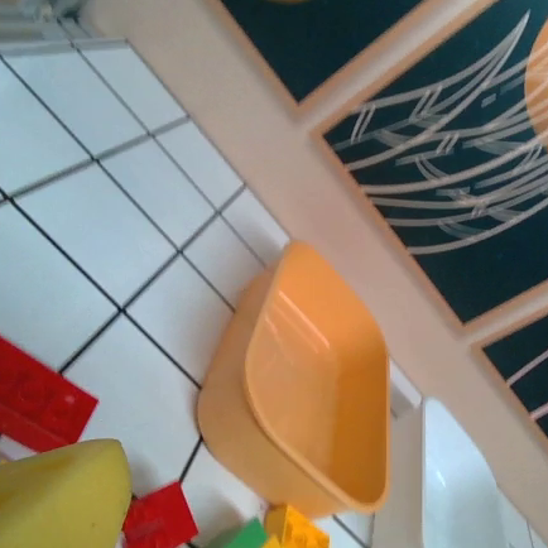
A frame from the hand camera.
In this wrist-camera shot, is the red lego at (17, 390) to the right or the left of the orange tray at (307, 381)? -> Left
Relative to where the orange tray at (307, 381) is, is the red lego at (17, 390) farther from the lens or closer to it? -> Closer
